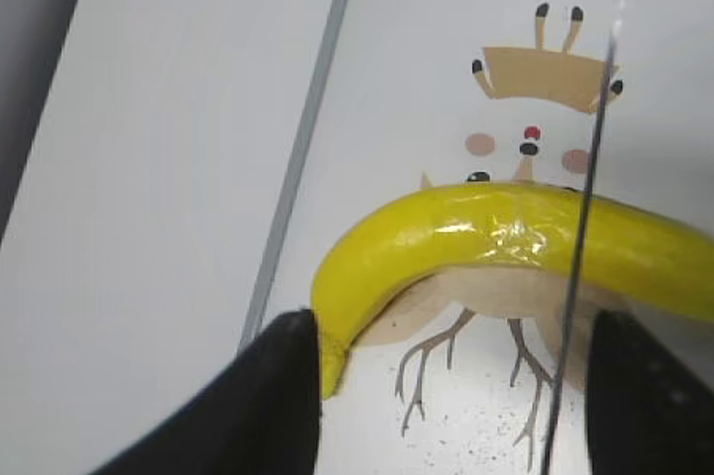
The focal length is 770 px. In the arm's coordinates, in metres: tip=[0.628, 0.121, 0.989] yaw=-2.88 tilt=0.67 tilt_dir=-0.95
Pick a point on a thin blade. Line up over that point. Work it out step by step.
Thin blade: pixel (586, 201)
Spot straight below the gripper: (585, 373)
Gap right in the image ≈ 0.006 m
Gap up in the image ≈ 0.065 m
Image right, in the arm's axes = (cos(yaw), sin(yaw)) = (cos(-2.88), sin(-2.88)) = (-0.966, -0.259)
Image up, in the arm's axes = (-sin(yaw), cos(yaw)) = (0.259, -0.966)
Move = gap right · image right + gap up · image up = 0.006 · (-0.966, -0.259) + 0.065 · (0.259, -0.966) = (0.011, -0.064) m
Goal = tip + move = (0.628, 0.121) + (0.011, -0.064) = (0.639, 0.057) m
Distance to move = √(0.011² + (-0.064)²) = 0.065 m
Lined up to begin with (within 0.02 m)? 0.065 ≥ 0.02, so no
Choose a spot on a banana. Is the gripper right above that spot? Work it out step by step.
Banana: pixel (450, 243)
Spot straight below the gripper: (585, 373)
Gap right in the image ≈ -0.046 m
Gap up in the image ≈ 0.049 m
Image right, in the arm's axes = (cos(yaw), sin(yaw)) = (cos(-2.88), sin(-2.88)) = (-0.966, -0.259)
Image up, in the arm's axes = (-sin(yaw), cos(yaw)) = (0.259, -0.966)
Move = gap right · image right + gap up · image up = -0.046 · (-0.966, -0.259) + 0.049 · (0.259, -0.966) = (0.057, -0.035) m
Goal = tip + move = (0.628, 0.121) + (0.057, -0.035) = (0.685, 0.086) m
Distance to move = √(0.057² + (-0.035)²) = 0.067 m
Lined up (within 0.02 m)? 0.067 ≥ 0.02, so no
